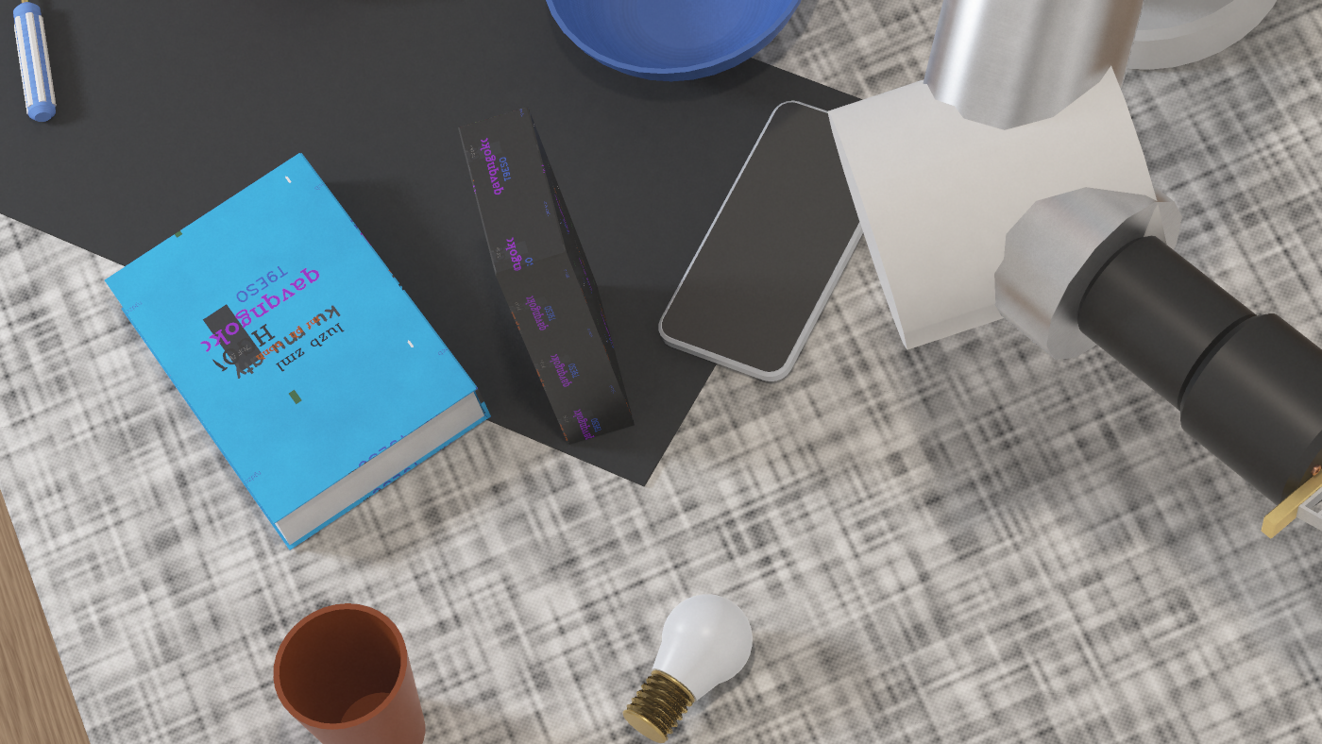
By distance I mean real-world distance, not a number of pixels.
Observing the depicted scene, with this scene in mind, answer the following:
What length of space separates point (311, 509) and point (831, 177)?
31.6 centimetres

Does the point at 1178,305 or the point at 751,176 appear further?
the point at 751,176

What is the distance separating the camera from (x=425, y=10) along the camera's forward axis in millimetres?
2212

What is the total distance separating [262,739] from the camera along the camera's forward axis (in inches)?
79.70

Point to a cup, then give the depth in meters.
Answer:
(349, 678), 2.006 meters

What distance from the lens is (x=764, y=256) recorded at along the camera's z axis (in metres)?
2.092

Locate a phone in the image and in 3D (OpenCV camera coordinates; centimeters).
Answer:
[769,251], at (5.5, -6.1, 209.3)

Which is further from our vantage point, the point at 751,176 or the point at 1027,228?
the point at 751,176

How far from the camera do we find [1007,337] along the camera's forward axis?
81.00 inches

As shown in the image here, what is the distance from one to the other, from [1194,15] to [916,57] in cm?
15.1

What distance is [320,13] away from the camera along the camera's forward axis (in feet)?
7.295

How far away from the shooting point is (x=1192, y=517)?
199.2 cm

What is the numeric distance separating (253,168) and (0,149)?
0.145m

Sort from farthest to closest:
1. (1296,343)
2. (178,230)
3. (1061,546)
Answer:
1. (178,230)
2. (1061,546)
3. (1296,343)

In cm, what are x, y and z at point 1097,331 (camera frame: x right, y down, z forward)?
(18.6, -1.7, 174.7)

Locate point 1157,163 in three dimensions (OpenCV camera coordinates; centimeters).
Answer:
(25.2, -10.6, 208.9)

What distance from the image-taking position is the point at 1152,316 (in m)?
1.727

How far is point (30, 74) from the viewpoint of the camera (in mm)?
2220

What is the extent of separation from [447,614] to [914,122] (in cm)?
42.3
